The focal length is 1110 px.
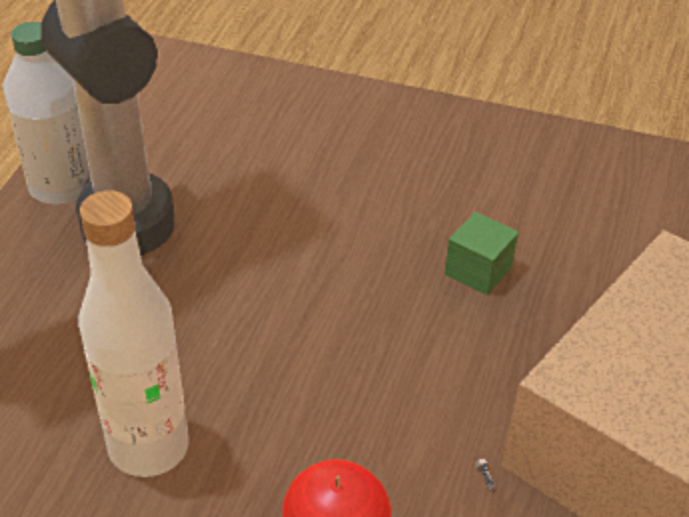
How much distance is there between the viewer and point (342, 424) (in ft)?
2.69

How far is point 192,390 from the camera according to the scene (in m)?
0.84

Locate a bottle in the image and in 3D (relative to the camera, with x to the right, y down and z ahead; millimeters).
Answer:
(130, 344), at (-133, 53, 682)

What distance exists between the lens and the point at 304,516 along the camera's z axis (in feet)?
2.29

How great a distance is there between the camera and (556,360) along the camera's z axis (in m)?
0.74

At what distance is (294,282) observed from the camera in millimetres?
920

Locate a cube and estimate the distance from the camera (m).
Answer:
(480, 252), 0.892 m

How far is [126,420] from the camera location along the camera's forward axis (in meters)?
0.73

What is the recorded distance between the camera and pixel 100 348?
26.94 inches

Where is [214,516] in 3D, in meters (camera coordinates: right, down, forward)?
(-0.090, 0.178, 0.759)

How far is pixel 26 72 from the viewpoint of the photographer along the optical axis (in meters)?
0.90
